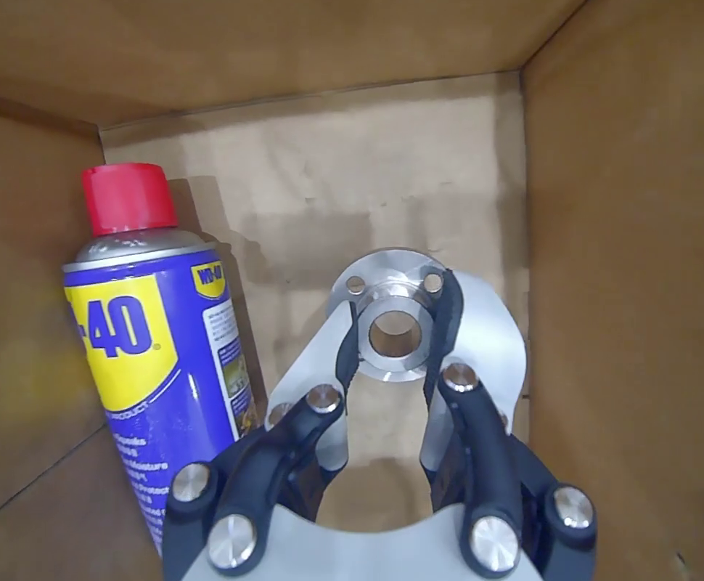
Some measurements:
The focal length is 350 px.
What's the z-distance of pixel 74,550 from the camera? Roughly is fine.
Seen from the camera, pixel 74,550 lies at a depth of 5 inches.
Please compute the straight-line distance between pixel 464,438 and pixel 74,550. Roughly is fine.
Taking depth into account, pixel 464,438 and pixel 74,550 are 7 inches apart.
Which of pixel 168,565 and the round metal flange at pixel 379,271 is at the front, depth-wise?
Of the round metal flange at pixel 379,271 and pixel 168,565, the one nearer the lens is pixel 168,565.
